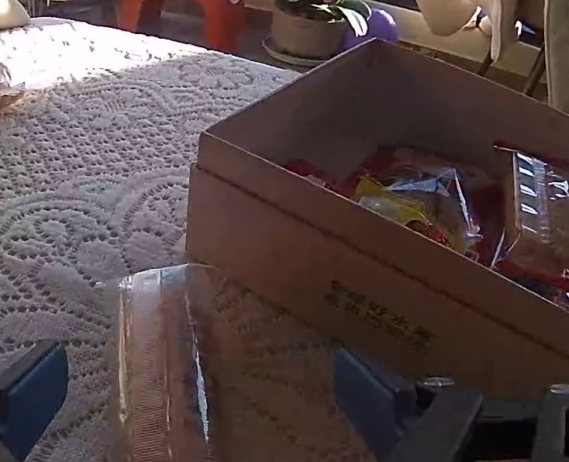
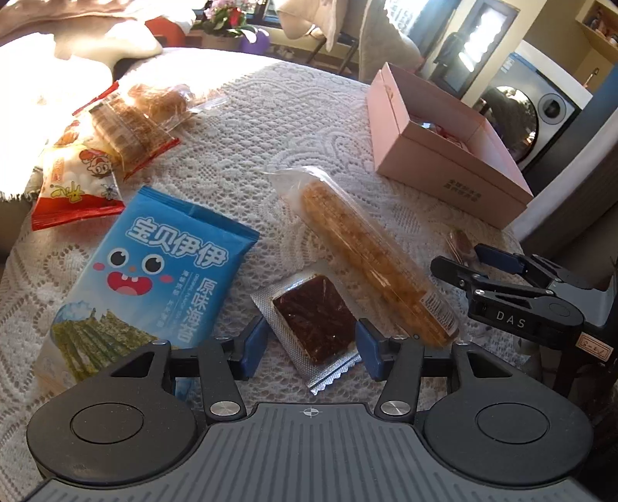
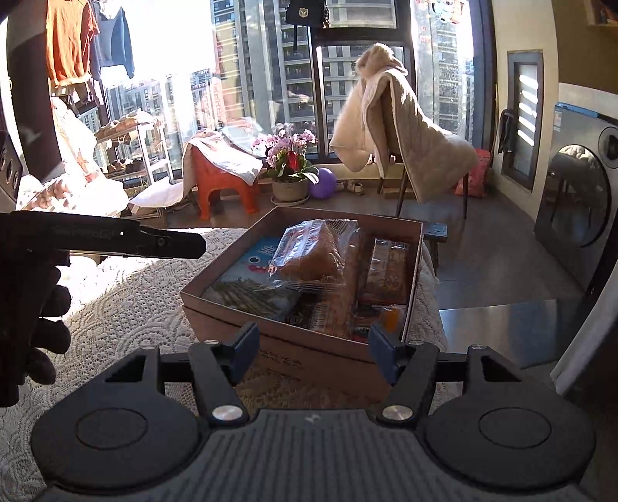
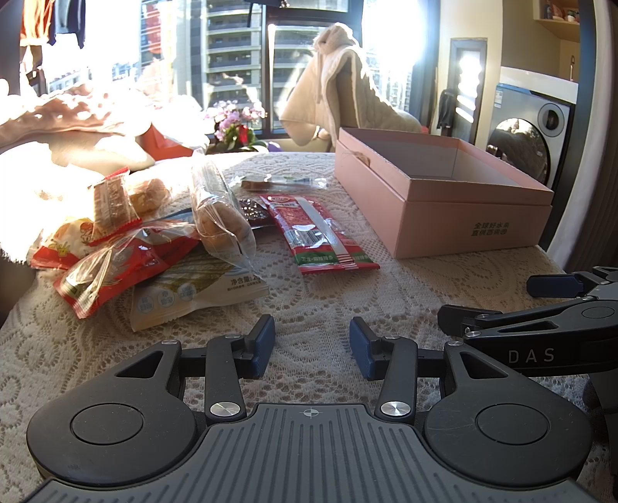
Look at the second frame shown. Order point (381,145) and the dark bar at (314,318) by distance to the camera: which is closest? the dark bar at (314,318)
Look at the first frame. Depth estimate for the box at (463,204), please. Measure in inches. approximately 12.6 inches
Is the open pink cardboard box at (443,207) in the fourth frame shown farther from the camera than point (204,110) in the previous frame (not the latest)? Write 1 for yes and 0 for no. 0
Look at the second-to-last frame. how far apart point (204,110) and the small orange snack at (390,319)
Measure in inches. approximately 102.7 inches
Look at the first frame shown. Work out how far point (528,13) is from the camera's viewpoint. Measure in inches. approximately 54.8 inches
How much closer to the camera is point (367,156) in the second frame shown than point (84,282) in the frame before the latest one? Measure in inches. 3.5 inches
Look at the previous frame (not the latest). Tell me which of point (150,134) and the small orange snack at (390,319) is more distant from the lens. point (150,134)
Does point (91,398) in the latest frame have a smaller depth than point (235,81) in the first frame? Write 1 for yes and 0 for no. 1
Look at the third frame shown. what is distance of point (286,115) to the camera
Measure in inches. approximately 86.2 inches
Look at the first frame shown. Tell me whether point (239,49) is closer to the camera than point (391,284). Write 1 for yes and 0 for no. 0
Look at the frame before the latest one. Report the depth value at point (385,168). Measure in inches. approximately 58.8 inches
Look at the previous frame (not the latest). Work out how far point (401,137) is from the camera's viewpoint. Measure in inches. approximately 49.1 inches
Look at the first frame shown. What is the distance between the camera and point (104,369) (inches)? approximately 8.7 inches
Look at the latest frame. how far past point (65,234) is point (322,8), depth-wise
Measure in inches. approximately 54.2 inches
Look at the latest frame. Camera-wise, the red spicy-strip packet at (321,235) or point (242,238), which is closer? point (242,238)
